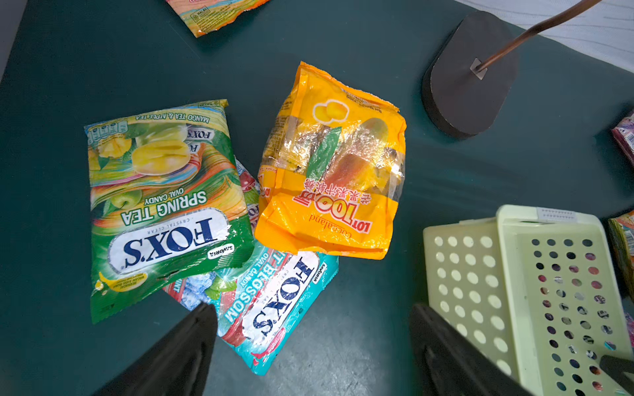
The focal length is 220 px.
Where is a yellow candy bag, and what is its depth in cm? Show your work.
Position in the image: (331, 176)
Endpoints: (264, 150), (403, 180)
Apparent size = √((403 - 264)² + (180 - 150)²) = 142 px
Physical size ≈ 14.4 cm
Distance = focal length · physical size / apparent size = 220 · 14.4 / 142 = 22.3 cm
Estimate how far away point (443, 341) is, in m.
0.07
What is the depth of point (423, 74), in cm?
32.5
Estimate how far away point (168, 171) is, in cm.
20.3
